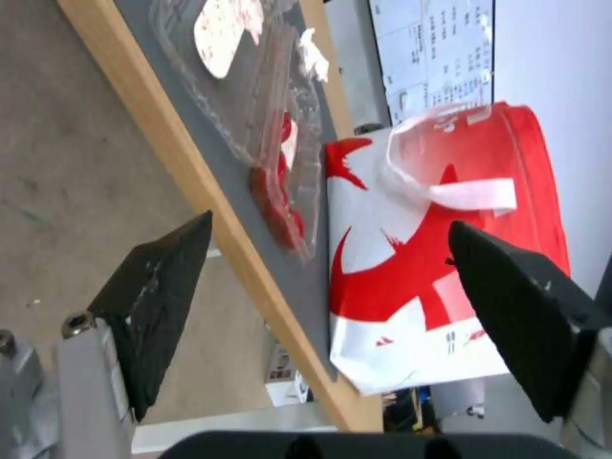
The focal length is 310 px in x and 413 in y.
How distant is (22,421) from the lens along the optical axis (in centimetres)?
6.5

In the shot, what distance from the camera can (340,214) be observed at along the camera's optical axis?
0.465 meters

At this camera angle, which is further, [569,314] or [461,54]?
[461,54]

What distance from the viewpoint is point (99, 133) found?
98.6cm

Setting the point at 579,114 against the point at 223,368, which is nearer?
the point at 223,368

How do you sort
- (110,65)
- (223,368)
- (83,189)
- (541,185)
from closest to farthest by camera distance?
(110,65)
(541,185)
(83,189)
(223,368)

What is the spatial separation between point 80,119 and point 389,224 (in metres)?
0.989

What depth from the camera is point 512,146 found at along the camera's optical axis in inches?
13.70

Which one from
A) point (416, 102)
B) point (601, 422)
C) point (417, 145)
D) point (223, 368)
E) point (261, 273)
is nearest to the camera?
point (601, 422)

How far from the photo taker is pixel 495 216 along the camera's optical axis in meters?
0.348

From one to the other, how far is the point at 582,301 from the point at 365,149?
1.390ft

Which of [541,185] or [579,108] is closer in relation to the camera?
[541,185]

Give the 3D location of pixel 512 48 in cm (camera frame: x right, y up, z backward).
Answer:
(178.8, 116.5, -262.9)

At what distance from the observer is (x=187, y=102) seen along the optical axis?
20.9 centimetres

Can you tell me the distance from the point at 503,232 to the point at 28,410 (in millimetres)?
398

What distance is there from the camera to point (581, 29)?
246.5 cm

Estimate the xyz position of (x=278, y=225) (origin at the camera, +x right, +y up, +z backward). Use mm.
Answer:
(-25, 2, -292)

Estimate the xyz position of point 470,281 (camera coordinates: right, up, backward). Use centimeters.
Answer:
(5.9, -1.4, -10.9)

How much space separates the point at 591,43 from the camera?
2477 millimetres

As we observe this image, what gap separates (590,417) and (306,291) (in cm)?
30.3

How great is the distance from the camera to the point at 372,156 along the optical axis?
470 mm

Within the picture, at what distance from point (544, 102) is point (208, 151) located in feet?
11.716

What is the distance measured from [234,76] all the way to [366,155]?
26.2 cm
